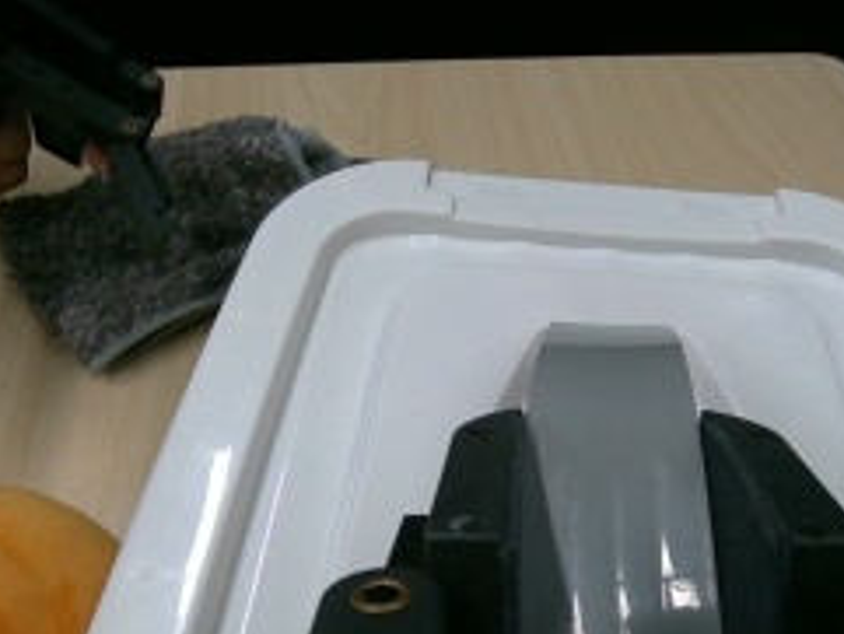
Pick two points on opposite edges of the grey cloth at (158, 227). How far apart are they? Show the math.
Physical size ≈ 14.7 cm
Endpoints: (29, 301), (318, 136)
Size in pixels = sqrt((318 - 29)^2 + (301 - 136)^2) = 333 px
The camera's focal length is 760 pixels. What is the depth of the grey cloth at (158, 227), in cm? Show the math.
Depth = focal length * physical size / size in pixels = 760 * 14.7 / 333 = 33.5 cm
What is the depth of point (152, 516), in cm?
13.3
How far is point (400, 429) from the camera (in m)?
0.168
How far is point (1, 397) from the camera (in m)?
0.318
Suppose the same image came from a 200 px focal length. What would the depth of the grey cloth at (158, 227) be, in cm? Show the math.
Depth = focal length * physical size / size in pixels = 200 * 14.7 / 333 = 8.8 cm
